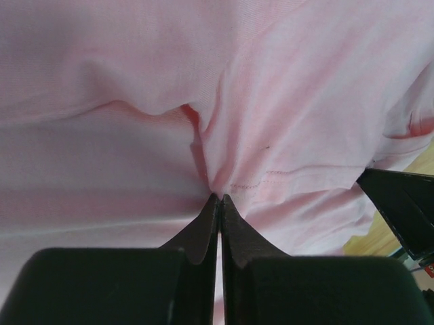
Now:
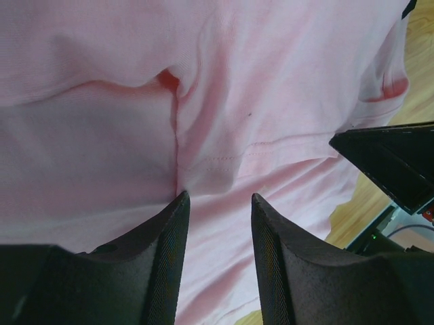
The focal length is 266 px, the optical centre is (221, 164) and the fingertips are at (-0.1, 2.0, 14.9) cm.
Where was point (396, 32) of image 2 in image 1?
[429, 72]
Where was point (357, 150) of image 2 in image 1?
[379, 190]
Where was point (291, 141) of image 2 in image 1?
[309, 171]
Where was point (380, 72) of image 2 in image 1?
[408, 110]
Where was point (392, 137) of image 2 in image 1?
[413, 182]
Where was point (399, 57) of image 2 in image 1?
[429, 96]
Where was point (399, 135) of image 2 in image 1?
[420, 182]
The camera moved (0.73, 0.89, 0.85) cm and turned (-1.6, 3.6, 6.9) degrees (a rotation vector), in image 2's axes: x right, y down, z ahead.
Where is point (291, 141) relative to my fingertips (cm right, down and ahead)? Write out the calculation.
Same point in image 1: (309, 171)
Lens distortion: small
With the camera's turn undone = (309, 171) rotated by (1.6, -3.6, -6.9) degrees = (291, 154)
Shift in y = 154 - 141 = 13 px
Pixels from centre = 154 - 164 = -10 px
Depth = (focal length * move down - pixels from centre * move ahead) / shift = (266 * 0.89 - (-10) * 0.85) / 13 = (236.74 - (-8.5)) / 13 = 245.24 / 13 = 18.9 cm
Right of the camera = (x - centre x) * depth / focal length = (291 - 221) * 18.9 / 266 = 5.0 cm
Down from the camera = (y - centre y) * depth / focal length = (141 - 164) * 18.9 / 266 = -1.6 cm
Offset = (right, down, depth) - fingertips = (5.0, -1.6, 18.9) - (-0.1, 2.0, 14.9) = (5.1, -3.6, 4.0) cm
Between the fingers? no
